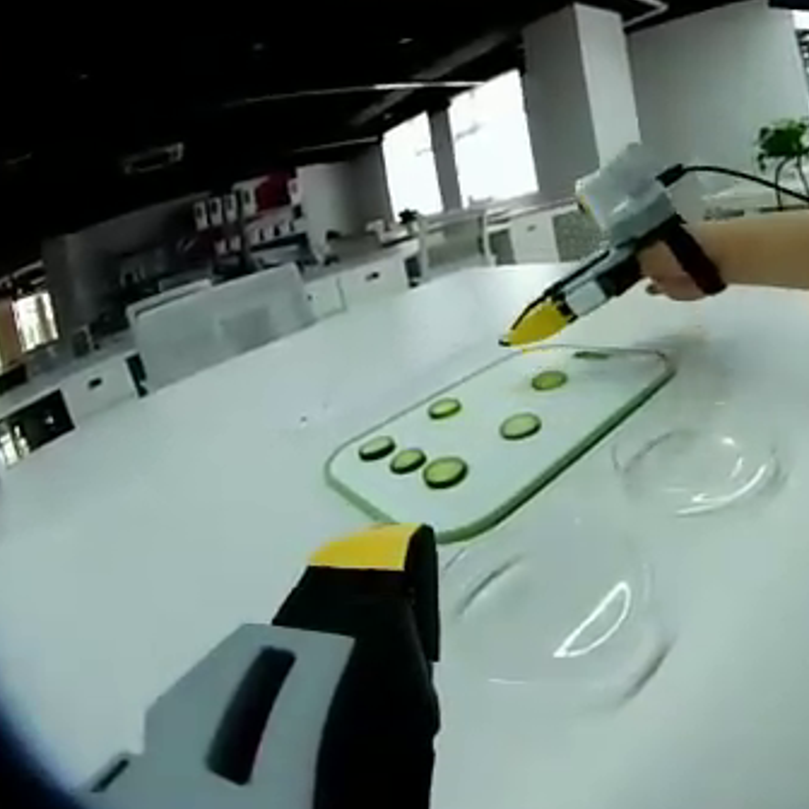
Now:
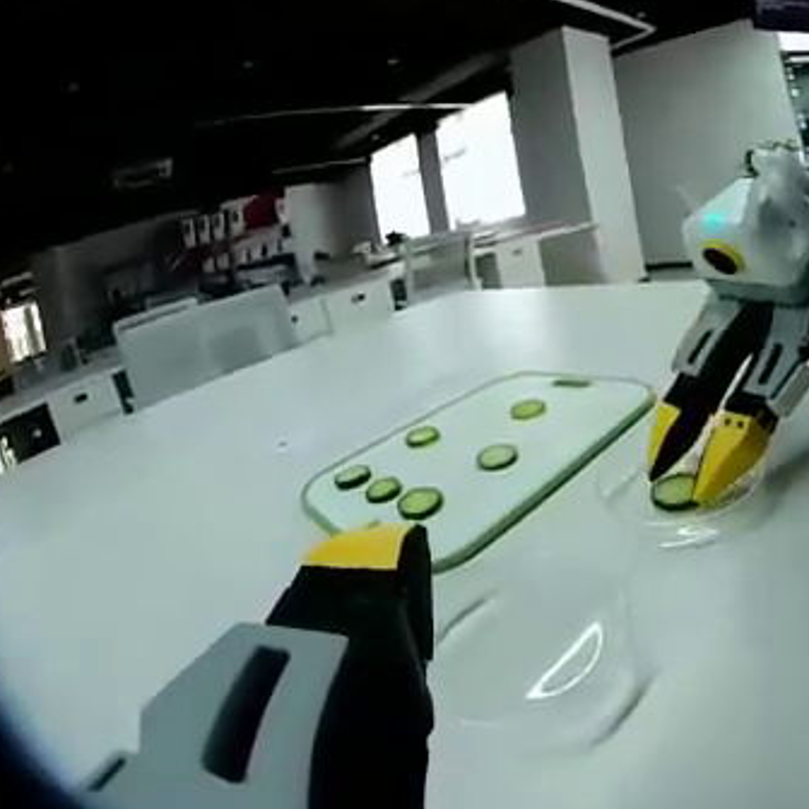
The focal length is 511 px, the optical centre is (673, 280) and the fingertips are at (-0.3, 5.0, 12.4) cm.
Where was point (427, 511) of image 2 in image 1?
[452, 480]
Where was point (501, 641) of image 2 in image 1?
[527, 603]
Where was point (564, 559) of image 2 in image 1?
[588, 524]
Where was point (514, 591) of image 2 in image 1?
[539, 555]
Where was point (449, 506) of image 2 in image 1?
[473, 475]
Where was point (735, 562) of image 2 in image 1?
[749, 529]
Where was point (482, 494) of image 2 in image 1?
[506, 463]
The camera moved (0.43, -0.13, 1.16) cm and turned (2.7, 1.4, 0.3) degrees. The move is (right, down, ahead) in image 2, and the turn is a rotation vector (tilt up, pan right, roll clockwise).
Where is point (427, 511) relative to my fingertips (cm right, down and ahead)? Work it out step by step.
Match in image 1: (452, 480)
Lens distortion: too large to triangulate
Estimated depth ≈ 27.5 cm
Right of the camera ≈ -15.8 cm
Down from the camera ≈ 14.8 cm
From the fingertips = (right, down, depth) − fingertips = (-15.8, 14.8, 27.5) − (-0.3, 5.0, 12.4) = (-15.5, 9.8, 15.1) cm
If I closed now, would that point be between the fingertips? no
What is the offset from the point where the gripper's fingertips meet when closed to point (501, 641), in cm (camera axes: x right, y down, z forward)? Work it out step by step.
Match in image 1: (527, 603)
Lens distortion: too large to triangulate
Estimated depth ≈ 18.0 cm
Right of the camera ≈ -7.9 cm
Down from the camera ≈ 16.5 cm
From the fingertips = (right, down, depth) − fingertips = (-7.9, 16.5, 18.0) − (-0.3, 5.0, 12.4) = (-7.6, 11.5, 5.6) cm
If I closed now, would that point be between the fingertips? no
